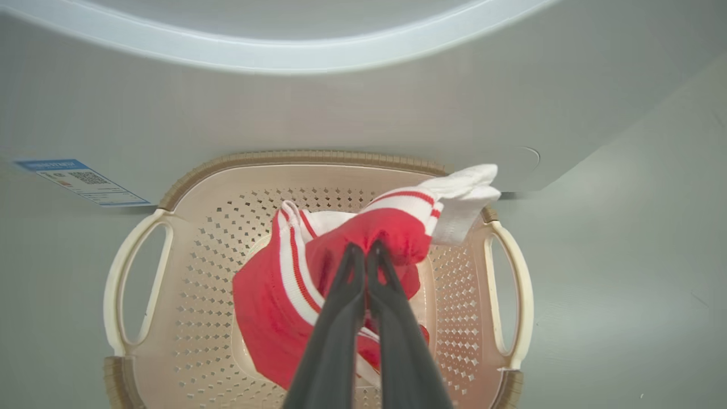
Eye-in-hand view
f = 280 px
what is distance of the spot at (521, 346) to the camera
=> 6.0 inches.
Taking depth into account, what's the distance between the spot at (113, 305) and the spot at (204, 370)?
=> 3.4 inches.
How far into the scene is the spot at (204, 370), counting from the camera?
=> 8.1 inches.
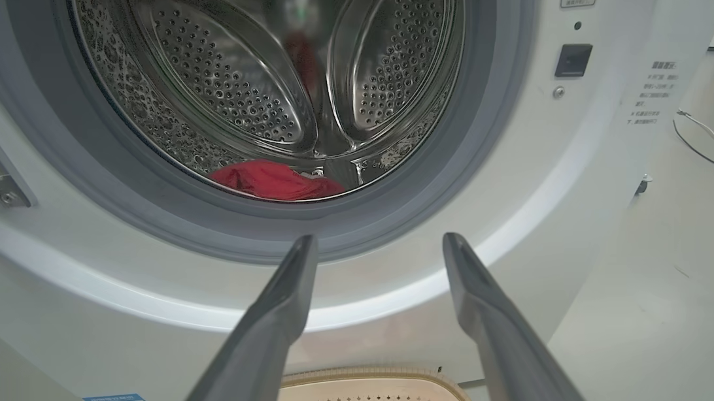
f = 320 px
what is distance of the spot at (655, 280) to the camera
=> 24.0 inches.
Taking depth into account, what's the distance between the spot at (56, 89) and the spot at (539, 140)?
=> 11.7 inches.
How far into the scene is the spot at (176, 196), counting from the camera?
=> 9.7 inches.
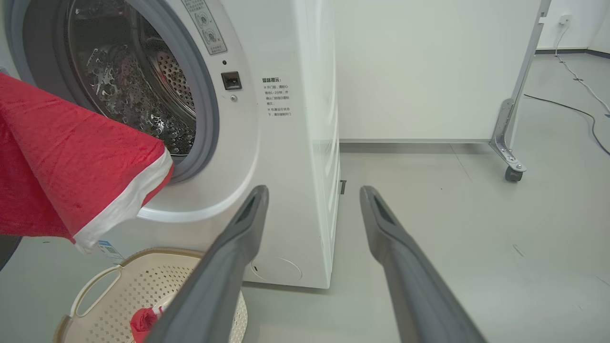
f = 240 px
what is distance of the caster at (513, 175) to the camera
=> 24.9 inches.
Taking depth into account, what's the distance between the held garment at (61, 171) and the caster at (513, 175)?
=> 35.8 inches.
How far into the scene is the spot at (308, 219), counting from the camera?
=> 12.7 inches.
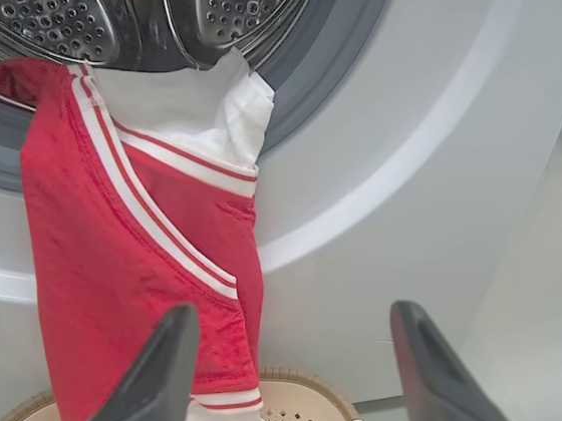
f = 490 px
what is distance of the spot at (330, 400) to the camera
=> 11.0 inches.
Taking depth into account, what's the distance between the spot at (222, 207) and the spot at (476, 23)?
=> 6.3 inches.
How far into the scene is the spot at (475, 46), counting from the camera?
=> 10.3 inches.
